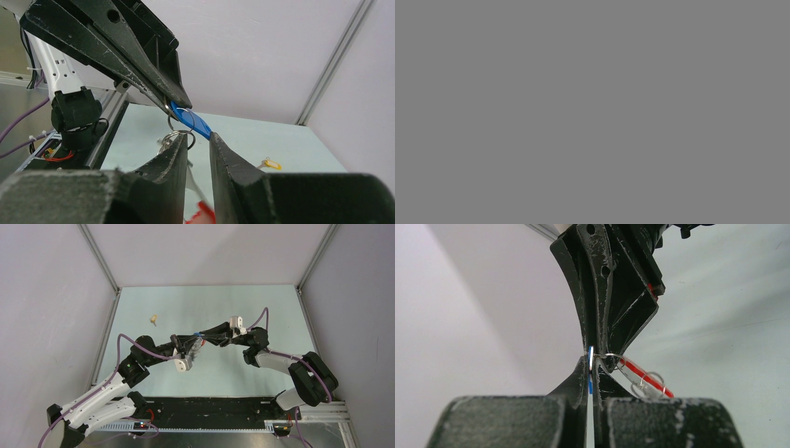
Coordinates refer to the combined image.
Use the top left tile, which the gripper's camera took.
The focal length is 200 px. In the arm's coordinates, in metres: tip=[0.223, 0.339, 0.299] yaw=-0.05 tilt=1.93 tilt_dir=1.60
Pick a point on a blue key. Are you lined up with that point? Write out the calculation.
Blue key: at (190, 120)
Going straight down, the gripper lands at: (198, 135)
Error right in the picture ≈ -0.008 m
Error up in the picture ≈ -0.006 m, after correcting for the viewing angle (in raw pixels, the point is above the landing spot)
Picture right, in the arm's axes = (cos(yaw), sin(yaw)) = (cos(-0.05), sin(-0.05)) = (0.999, -0.050)
Picture up, in the arm's axes = (-sin(yaw), cos(yaw)) = (0.050, 0.999)
Move = error right × picture right + error up × picture up = -0.008 × (0.999, -0.050) + (-0.006) × (0.050, 0.999) = (-0.008, -0.006) m
Target = tip + move = (0.223, 0.339) + (-0.008, -0.006) = (0.215, 0.333) m
Distance to move = √((-0.008)² + (-0.006)²) = 0.010 m
Lined up (within 0.02 m)? 0.010 < 0.02, so yes
